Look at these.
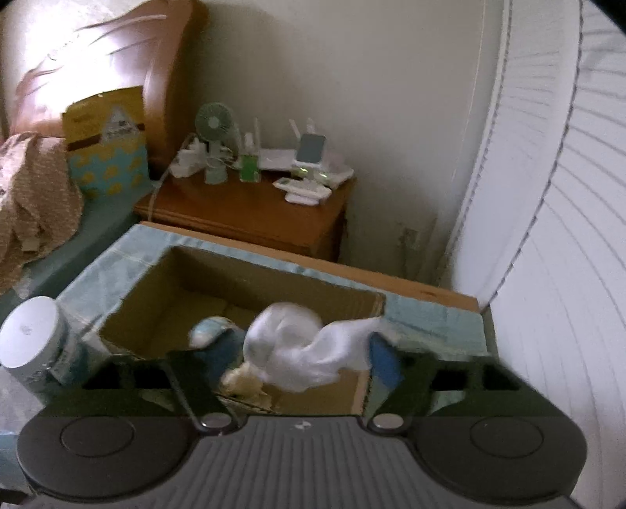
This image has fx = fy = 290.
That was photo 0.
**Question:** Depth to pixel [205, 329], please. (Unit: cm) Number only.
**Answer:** 23.6

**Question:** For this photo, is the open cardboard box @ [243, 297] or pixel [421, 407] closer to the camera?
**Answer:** pixel [421, 407]

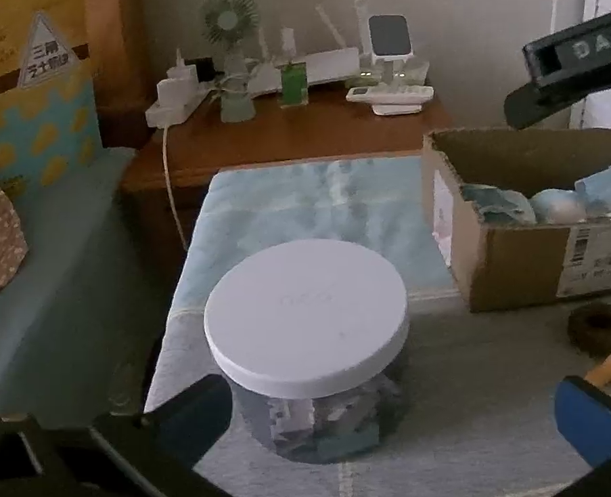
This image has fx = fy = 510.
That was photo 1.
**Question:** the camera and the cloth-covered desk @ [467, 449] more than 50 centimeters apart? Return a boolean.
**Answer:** False

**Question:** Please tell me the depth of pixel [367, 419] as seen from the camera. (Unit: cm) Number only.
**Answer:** 22.7

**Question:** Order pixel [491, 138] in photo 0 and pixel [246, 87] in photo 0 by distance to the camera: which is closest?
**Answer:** pixel [491, 138] in photo 0

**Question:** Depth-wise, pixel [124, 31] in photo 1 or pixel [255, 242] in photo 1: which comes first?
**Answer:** pixel [255, 242] in photo 1

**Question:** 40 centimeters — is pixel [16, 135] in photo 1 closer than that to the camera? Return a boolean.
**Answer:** False

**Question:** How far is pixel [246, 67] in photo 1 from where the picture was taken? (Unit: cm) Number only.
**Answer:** 75.8

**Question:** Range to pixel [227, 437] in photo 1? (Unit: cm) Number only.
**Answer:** 25.4

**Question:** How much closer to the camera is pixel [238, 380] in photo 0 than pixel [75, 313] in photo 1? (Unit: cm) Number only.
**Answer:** 34.0

